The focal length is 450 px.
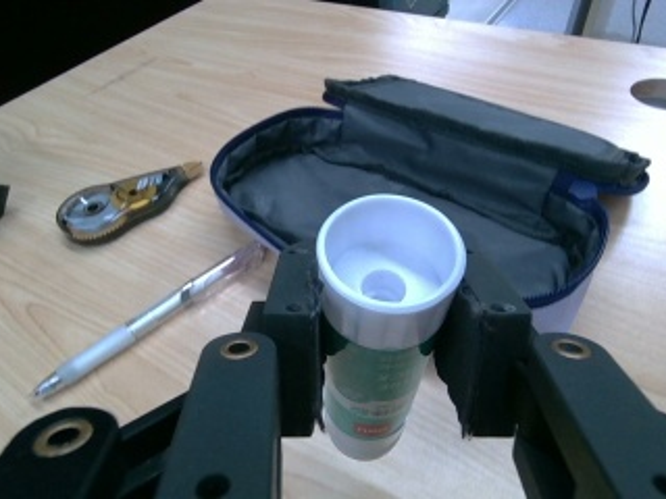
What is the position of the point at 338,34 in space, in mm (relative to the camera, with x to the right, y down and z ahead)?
(6, -237, 495)

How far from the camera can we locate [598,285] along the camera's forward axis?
9.40 inches

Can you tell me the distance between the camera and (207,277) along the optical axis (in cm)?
26.1

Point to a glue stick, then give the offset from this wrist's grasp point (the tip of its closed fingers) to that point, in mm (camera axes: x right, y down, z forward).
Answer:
[388, 312], offset (-1, 3, -34)

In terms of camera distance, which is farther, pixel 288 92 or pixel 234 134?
pixel 288 92

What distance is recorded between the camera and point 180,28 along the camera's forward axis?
557mm

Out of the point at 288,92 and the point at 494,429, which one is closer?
the point at 494,429

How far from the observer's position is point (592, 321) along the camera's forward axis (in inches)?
8.86

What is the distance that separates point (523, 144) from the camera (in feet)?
0.81

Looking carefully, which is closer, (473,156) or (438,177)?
(473,156)

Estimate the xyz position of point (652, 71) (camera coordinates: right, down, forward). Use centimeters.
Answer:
(27.4, -15.3, 38.1)

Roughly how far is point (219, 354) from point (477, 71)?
414mm

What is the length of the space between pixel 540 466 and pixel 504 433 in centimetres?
1.2

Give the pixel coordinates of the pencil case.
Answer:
(442,198)

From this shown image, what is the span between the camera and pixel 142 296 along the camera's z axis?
0.873 feet

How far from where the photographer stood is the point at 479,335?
7.5 cm

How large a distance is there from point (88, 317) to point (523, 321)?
10.00 inches

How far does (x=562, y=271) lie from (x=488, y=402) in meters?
0.18

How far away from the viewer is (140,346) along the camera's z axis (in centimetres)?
24.2
